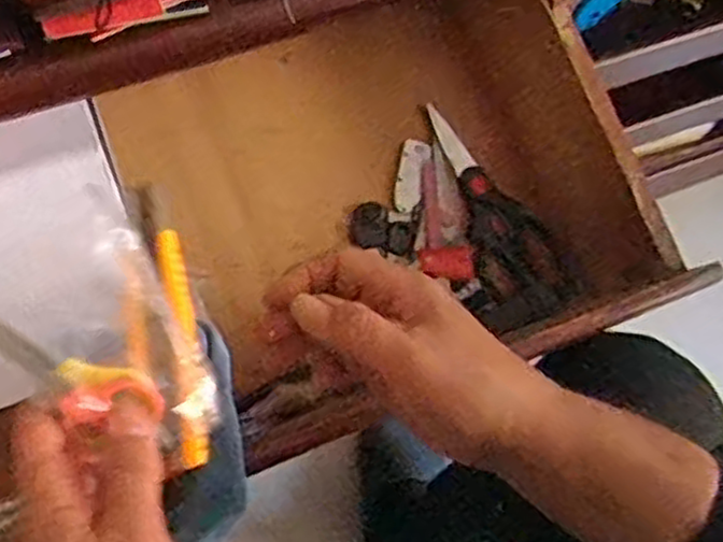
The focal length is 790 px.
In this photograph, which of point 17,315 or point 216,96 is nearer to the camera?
point 17,315

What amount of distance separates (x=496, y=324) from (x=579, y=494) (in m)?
0.273

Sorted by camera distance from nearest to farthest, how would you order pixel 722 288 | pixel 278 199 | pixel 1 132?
pixel 1 132 < pixel 278 199 < pixel 722 288

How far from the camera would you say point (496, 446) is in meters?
0.404

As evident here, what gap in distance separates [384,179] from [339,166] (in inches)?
1.61

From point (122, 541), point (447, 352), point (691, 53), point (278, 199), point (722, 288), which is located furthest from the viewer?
point (722, 288)

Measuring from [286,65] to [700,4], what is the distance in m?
0.450

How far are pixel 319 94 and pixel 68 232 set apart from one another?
253mm

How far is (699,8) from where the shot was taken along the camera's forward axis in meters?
0.870

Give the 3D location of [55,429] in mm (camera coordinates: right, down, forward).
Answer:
(-140, 73, 347)

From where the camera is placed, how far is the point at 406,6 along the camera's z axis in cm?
72.0

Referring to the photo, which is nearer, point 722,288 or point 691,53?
point 691,53

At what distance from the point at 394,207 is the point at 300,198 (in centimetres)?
8.2

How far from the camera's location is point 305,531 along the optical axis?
99.6 centimetres

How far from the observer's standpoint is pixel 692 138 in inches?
52.04

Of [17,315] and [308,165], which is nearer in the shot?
[17,315]

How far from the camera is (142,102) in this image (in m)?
0.633

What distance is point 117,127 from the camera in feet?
2.044

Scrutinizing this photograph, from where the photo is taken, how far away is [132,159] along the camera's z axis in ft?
2.045

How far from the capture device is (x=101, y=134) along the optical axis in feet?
2.011

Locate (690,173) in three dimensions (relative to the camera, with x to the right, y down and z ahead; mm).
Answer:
(559, -174, 1500)

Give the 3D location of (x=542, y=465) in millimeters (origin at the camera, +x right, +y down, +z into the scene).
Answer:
(83, 92, 406)

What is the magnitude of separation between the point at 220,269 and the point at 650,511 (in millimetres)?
353
